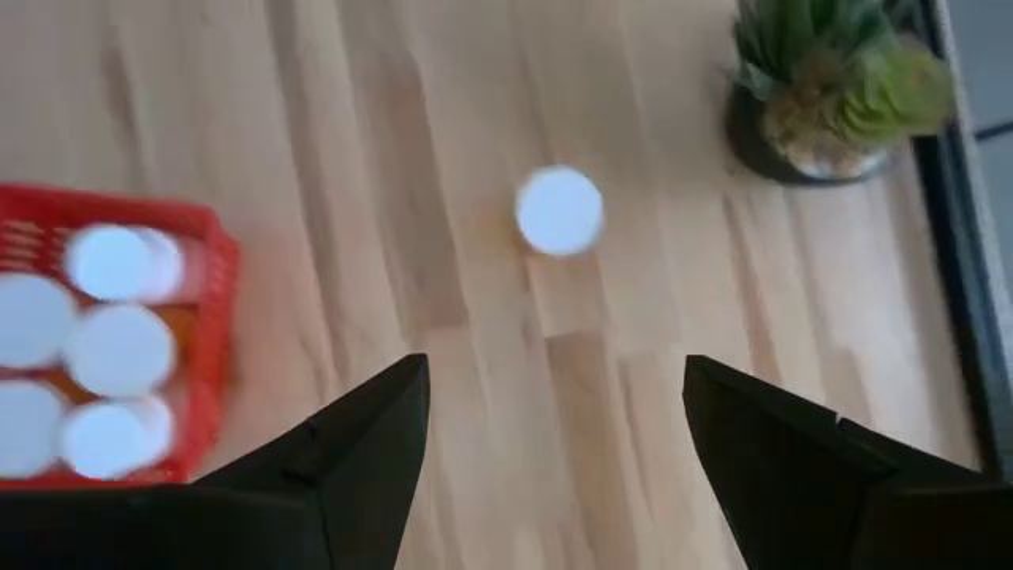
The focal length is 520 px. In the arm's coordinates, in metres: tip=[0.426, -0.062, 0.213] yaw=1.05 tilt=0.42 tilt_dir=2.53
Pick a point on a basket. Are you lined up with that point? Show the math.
Basket: at (43, 212)
Spot straight below the gripper: (517, 335)
Offset right in the picture ≈ -0.257 m
Offset up in the picture ≈ 0.066 m
Picture right, in the arm's axes = (cos(yaw), sin(yaw)) = (cos(1.05), sin(1.05)) = (0.498, 0.867)
Picture up, in the arm's axes = (-sin(yaw), cos(yaw)) = (-0.867, 0.498)
Move = offset right × picture right + offset up × picture up = -0.257 × (0.498, 0.867) + 0.066 × (-0.867, 0.498) = (-0.185, -0.190) m
New position = tip + move = (0.426, -0.062) + (-0.185, -0.190) = (0.241, -0.252) m
Distance to move = √((-0.185)² + (-0.190)²) = 0.265 m
Lined up (within 0.02 m)? 0.265 ≥ 0.02, so no
